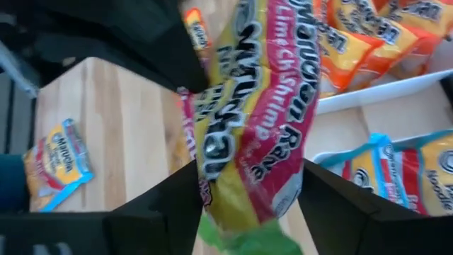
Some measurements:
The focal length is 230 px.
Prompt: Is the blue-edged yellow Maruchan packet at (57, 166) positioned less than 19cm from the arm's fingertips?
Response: no

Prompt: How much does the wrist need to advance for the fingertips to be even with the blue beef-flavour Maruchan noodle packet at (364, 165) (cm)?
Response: 8.6

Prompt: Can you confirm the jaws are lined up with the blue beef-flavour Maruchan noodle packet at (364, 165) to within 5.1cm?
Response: no

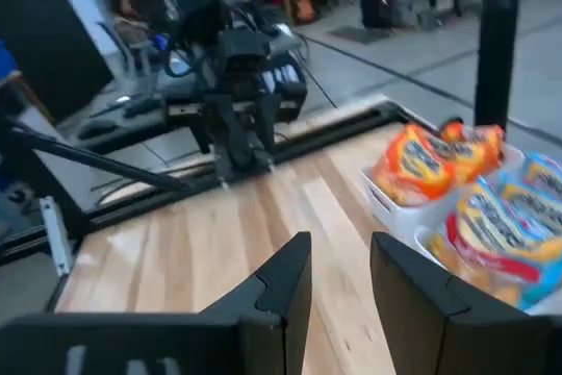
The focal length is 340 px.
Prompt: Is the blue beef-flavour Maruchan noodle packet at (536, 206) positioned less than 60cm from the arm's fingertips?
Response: yes

